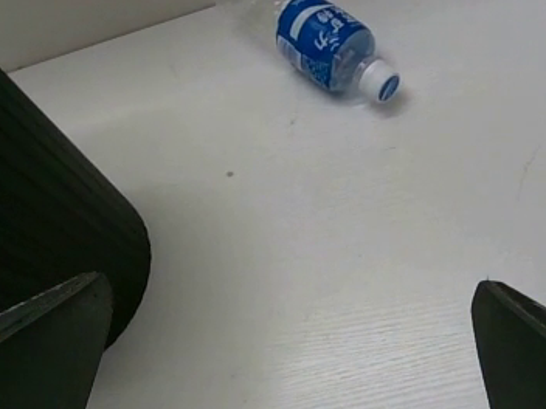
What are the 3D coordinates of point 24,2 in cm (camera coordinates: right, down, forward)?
(-25.1, -20.5, 63.9)

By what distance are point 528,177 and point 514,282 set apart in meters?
0.09

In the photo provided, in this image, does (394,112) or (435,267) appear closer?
(435,267)

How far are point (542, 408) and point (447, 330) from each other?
13.18 inches

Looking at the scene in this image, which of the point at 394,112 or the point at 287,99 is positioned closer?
the point at 394,112

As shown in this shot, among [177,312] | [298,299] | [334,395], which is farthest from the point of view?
[177,312]

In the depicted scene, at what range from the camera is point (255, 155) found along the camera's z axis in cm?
55.4

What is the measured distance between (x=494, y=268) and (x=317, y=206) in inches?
5.99

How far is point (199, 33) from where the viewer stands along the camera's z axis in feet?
2.13

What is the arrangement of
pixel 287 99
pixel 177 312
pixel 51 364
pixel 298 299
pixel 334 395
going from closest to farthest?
pixel 51 364 < pixel 334 395 < pixel 298 299 < pixel 177 312 < pixel 287 99

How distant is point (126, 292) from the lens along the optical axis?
50.5cm

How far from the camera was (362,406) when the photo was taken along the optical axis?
41.7 centimetres

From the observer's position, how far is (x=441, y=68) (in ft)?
1.74

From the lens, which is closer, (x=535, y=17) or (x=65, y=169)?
(x=65, y=169)

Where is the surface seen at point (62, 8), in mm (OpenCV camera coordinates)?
(-216, -202, 649)

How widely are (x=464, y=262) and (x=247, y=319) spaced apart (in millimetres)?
174

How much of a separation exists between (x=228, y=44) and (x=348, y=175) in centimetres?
21.2

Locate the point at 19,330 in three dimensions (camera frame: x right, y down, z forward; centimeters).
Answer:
(-4.5, 2.2, 10.9)

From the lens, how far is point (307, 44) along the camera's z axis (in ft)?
1.71

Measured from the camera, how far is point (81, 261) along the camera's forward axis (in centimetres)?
44.8

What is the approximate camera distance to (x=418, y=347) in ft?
1.39

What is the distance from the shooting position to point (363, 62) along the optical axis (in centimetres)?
51.5

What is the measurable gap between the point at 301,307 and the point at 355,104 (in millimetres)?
191
